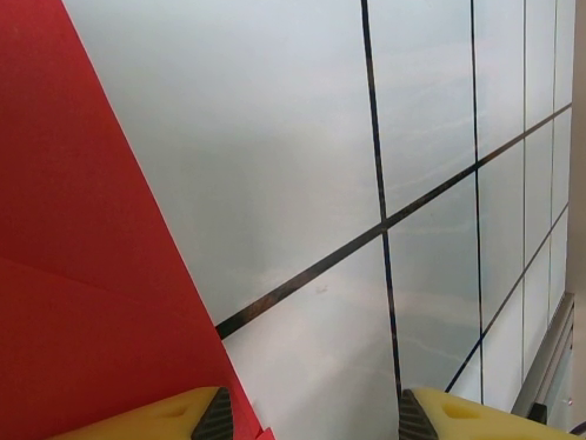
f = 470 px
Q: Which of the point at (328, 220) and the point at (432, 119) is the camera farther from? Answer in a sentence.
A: Of the point at (328, 220) and the point at (432, 119), the camera is farther from the point at (432, 119).
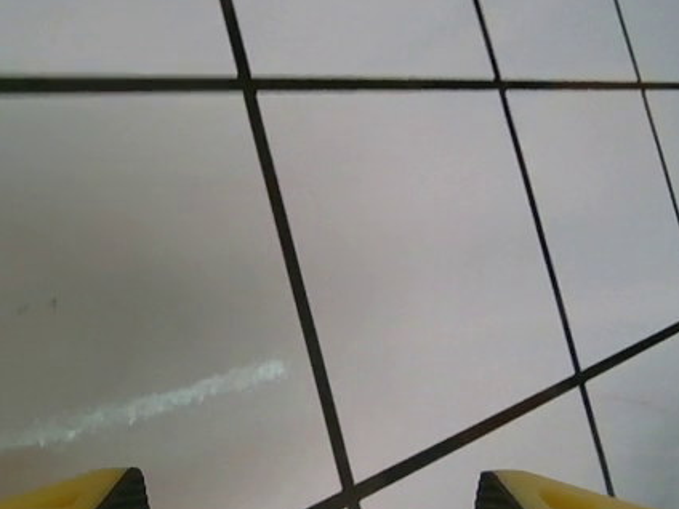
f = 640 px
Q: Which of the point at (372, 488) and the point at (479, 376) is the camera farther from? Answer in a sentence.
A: Of the point at (372, 488) and the point at (479, 376), the camera is farther from the point at (479, 376).
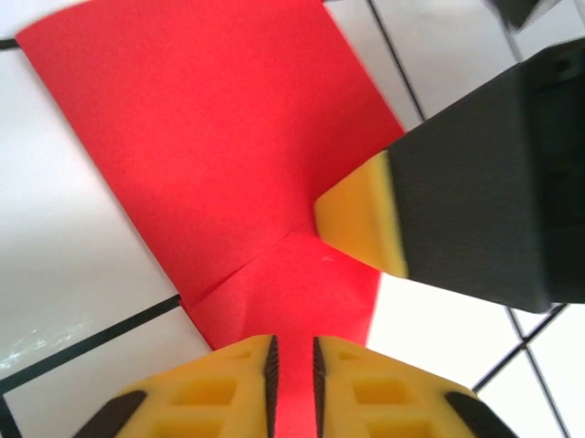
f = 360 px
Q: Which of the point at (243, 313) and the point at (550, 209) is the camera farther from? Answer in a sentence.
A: Of the point at (243, 313) and the point at (550, 209), the camera is farther from the point at (243, 313).
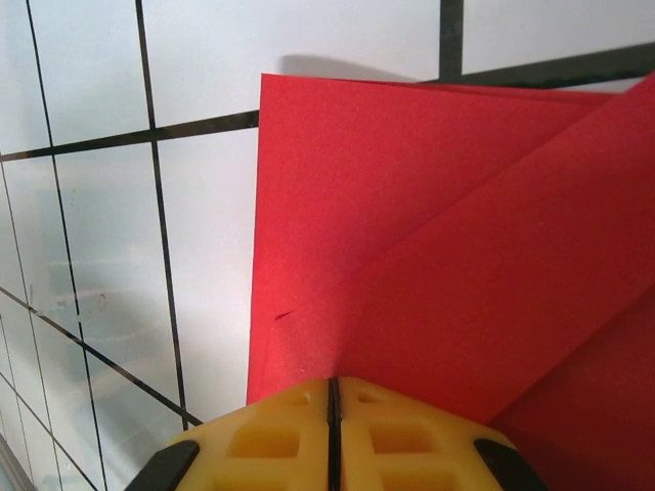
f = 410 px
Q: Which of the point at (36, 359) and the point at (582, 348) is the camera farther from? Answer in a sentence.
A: Of the point at (36, 359) and the point at (582, 348), the camera is farther from the point at (36, 359).
